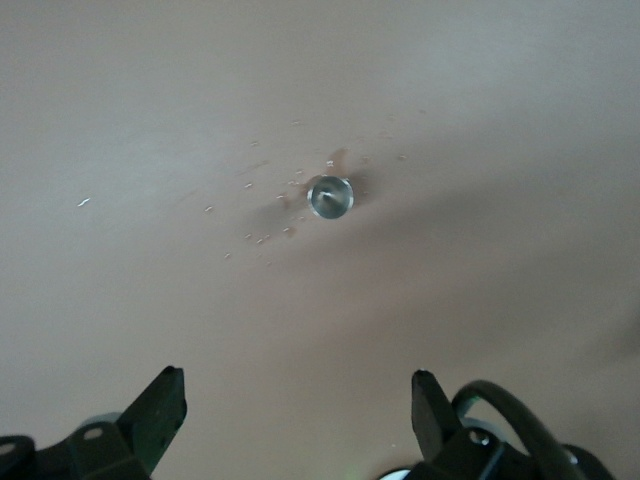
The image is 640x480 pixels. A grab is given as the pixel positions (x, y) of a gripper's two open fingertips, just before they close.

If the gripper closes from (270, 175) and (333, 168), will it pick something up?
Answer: No

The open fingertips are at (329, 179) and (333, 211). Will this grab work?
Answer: No

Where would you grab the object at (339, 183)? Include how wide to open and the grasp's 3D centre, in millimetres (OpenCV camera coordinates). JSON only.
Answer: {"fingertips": [[315, 222], [340, 169]], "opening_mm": 68, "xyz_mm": [6, -57, 455]}

